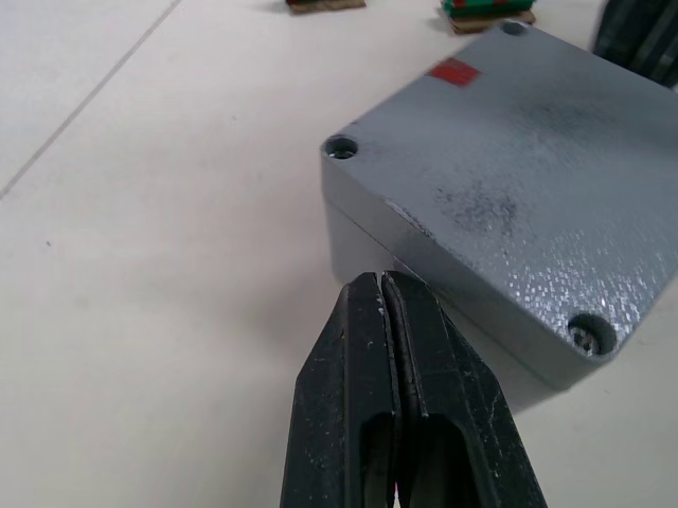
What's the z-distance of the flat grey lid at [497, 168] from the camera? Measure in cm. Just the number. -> 8.9
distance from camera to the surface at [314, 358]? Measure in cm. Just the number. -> 6.6
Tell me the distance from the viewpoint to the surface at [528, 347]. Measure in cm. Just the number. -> 7.6
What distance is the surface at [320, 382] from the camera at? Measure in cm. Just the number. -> 6.4
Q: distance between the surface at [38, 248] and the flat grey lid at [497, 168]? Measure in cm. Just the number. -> 16.5
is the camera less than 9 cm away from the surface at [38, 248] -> No
